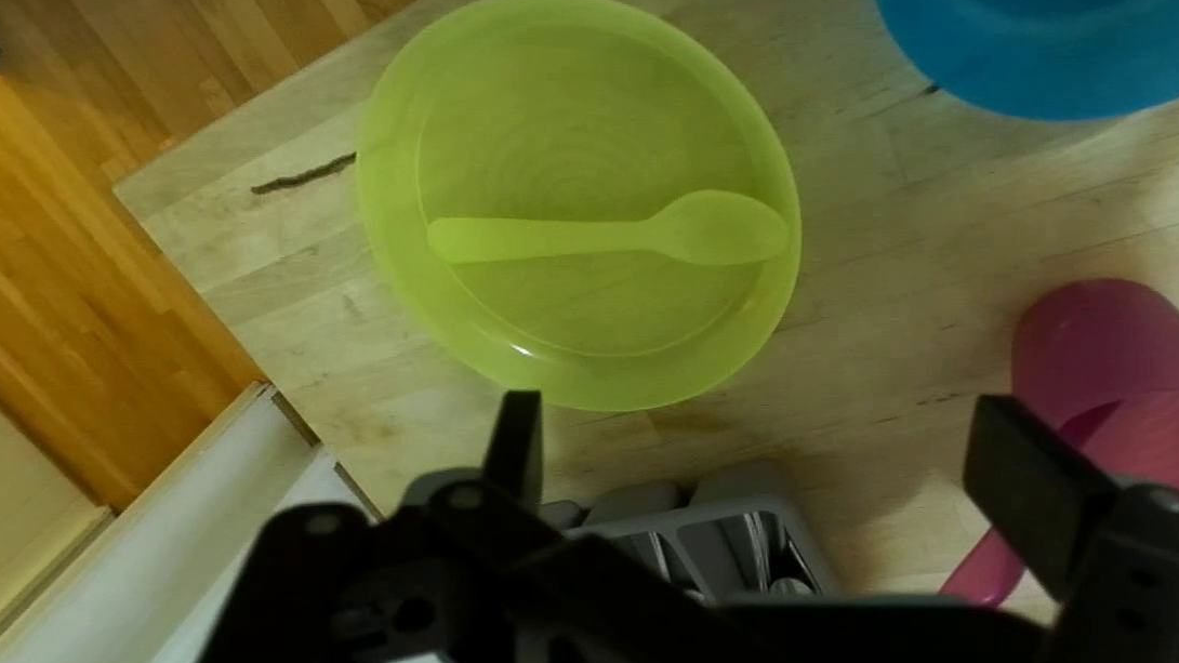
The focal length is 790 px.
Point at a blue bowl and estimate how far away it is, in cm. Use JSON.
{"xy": [1073, 41], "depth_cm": 24.9}
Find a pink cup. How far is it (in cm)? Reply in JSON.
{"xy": [1105, 343], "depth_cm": 25.7}
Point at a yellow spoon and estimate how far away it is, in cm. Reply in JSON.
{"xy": [606, 238], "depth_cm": 32.9}
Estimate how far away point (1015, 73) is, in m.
0.248
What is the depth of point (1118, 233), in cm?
28.6
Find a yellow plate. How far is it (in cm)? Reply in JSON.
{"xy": [573, 117], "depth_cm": 31.3}
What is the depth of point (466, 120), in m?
0.326
